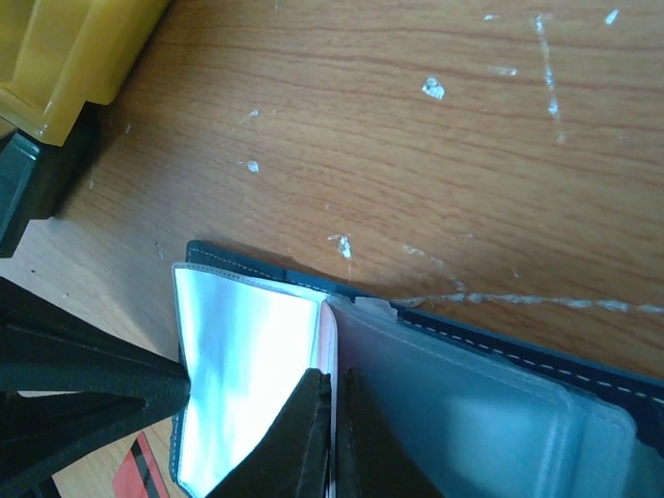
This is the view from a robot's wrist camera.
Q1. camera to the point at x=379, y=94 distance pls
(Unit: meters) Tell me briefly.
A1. The distance between the lens and the point at x=379, y=94 is 0.107 meters.

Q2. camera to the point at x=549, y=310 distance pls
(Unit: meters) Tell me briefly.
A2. The distance between the lens and the point at x=549, y=310 is 0.082 meters.

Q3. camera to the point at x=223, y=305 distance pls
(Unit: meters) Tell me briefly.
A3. The distance between the lens and the point at x=223, y=305 is 0.150 meters.

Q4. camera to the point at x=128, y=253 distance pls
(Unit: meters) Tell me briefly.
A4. The distance between the lens and the point at x=128, y=253 is 0.205 meters.

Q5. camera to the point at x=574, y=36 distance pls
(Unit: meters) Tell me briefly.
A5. The distance between the lens and the point at x=574, y=36 is 0.078 meters.

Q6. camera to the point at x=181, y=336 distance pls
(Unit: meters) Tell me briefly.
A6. The distance between the lens and the point at x=181, y=336 is 0.165 meters.

